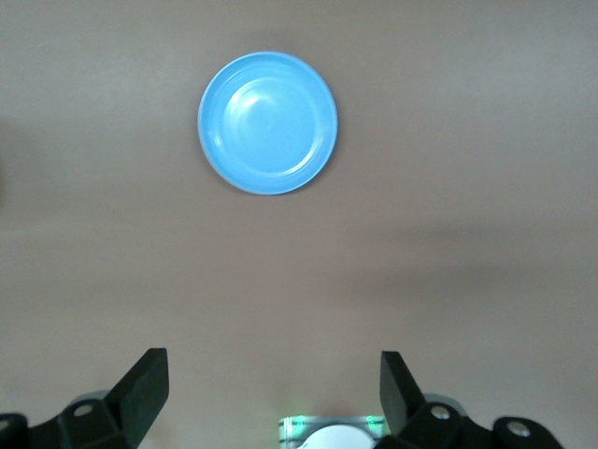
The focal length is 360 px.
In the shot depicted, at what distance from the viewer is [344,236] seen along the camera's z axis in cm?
58.3

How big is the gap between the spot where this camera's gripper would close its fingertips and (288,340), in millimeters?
481

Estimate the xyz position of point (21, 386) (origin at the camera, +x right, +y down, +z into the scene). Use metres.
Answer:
(-0.505, 0.290, 0.648)

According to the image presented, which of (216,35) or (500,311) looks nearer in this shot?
(216,35)

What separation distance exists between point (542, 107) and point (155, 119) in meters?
0.584

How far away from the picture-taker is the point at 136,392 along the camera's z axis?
12.2 cm

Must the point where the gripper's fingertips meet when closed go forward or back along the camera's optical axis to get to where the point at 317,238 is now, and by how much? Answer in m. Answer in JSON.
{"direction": "forward", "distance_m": 0.420}

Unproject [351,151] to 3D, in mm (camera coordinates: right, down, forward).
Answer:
(77, -115, 554)

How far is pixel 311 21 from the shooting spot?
0.515 m

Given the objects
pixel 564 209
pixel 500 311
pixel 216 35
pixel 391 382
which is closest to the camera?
pixel 391 382

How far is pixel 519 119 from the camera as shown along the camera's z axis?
54.2cm

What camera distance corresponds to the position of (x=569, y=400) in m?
0.643

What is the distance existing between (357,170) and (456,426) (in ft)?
1.591

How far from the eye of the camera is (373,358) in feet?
2.065

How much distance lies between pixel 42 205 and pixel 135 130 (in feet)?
0.658

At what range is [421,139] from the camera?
550 mm

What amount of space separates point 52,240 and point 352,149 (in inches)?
20.04

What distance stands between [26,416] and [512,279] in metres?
0.894

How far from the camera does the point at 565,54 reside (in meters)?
0.522

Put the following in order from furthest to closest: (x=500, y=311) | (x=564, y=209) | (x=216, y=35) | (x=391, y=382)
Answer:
(x=500, y=311) > (x=564, y=209) > (x=216, y=35) > (x=391, y=382)

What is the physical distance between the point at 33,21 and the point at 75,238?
0.325 m

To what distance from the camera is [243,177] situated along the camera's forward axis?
0.550 meters

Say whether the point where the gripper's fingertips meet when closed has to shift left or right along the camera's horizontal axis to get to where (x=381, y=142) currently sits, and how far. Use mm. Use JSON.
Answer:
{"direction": "right", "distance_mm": 133}

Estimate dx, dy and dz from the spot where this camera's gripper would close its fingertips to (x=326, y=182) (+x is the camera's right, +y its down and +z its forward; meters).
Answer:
(0.050, -0.127, 0.401)

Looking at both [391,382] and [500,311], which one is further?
[500,311]

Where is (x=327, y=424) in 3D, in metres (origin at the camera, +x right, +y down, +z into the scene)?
(0.048, 0.367, 0.665)
